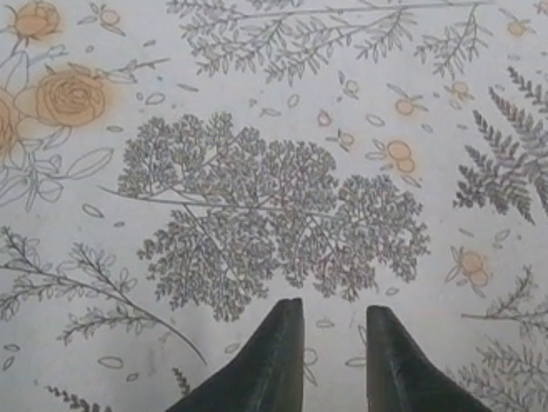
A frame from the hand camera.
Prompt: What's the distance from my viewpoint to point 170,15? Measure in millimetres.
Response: approx. 329 mm

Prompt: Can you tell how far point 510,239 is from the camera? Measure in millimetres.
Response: approx. 316 mm

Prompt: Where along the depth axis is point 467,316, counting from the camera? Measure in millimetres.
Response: approx. 296 mm

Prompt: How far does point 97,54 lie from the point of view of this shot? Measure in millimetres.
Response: approx. 313 mm

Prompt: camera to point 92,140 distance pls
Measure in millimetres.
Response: approx. 297 mm

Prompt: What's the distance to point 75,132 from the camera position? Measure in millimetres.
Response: approx. 297 mm

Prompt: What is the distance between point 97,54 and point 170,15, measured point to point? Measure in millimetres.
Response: approx. 38 mm

